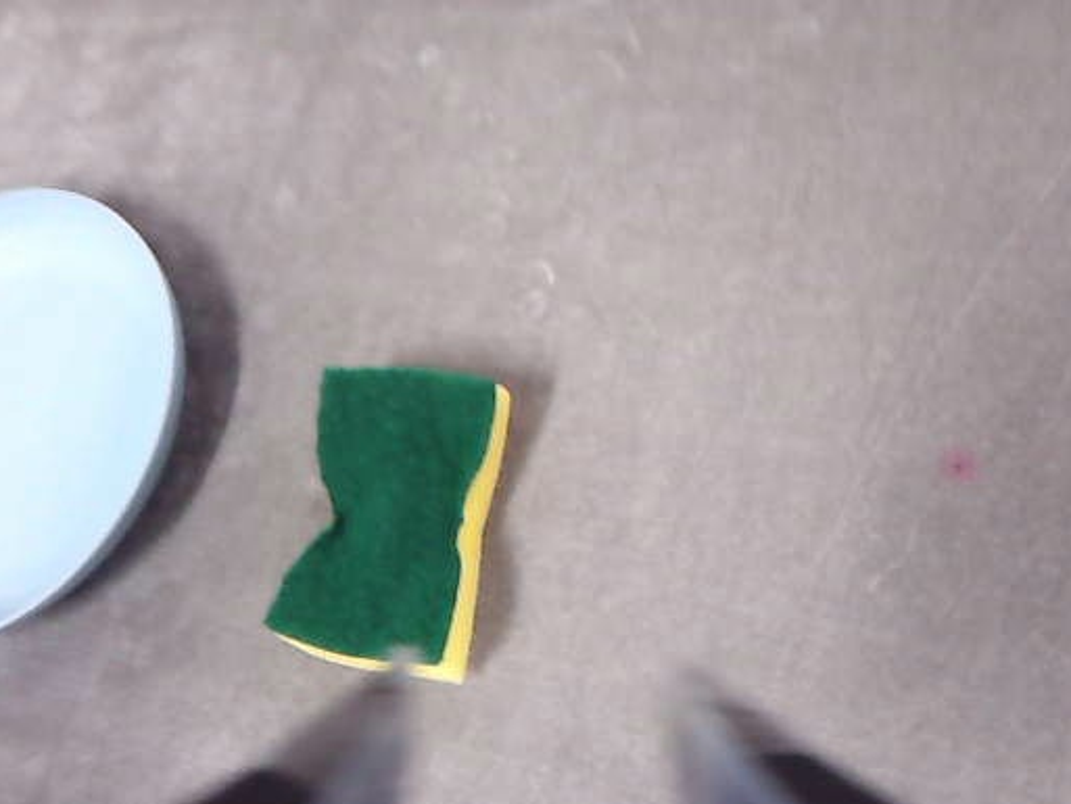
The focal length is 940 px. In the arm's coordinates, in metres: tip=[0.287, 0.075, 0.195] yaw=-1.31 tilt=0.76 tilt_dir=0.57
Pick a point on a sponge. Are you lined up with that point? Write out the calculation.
Sponge: at (412, 439)
Where the gripper would land, going straight down: (707, 794)
Error right in the image: about -0.088 m
Error up in the image: about 0.112 m
Image right, in the arm's axes = (cos(yaw), sin(yaw)) = (cos(-1.31), sin(-1.31)) = (0.258, -0.966)
Image up, in the arm's axes = (-sin(yaw), cos(yaw)) = (0.966, 0.258)
Move = error right * image right + error up * image up = -0.088 * (0.258, -0.966) + 0.112 * (0.966, 0.258) = (0.085, 0.114) m
Target = tip + move = (0.287, 0.075) + (0.085, 0.114) = (0.372, 0.189) m
Length of the move = sqrt(0.085^2 + 0.114^2) = 0.142 m
Lined up (within 0.02 m)? 0.142 >= 0.02, so no
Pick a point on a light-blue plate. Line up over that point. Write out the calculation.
Light-blue plate: at (21, 345)
Where the gripper would land, going straight down: (707, 794)
Error right in the image: about -0.289 m
Error up in the image: about 0.190 m
Image right, in the arm's axes = (cos(yaw), sin(yaw)) = (cos(-1.31), sin(-1.31)) = (0.258, -0.966)
Image up, in the arm's axes = (-sin(yaw), cos(yaw)) = (0.966, 0.258)
Move = error right * image right + error up * image up = -0.289 * (0.258, -0.966) + 0.190 * (0.966, 0.258) = (0.109, 0.328) m
Target = tip + move = (0.287, 0.075) + (0.109, 0.328) = (0.396, 0.403) m
Length of the move = sqrt(0.109^2 + 0.328^2) = 0.346 m
Lined up before the move (within 0.02 m)? 0.346 >= 0.02, so no
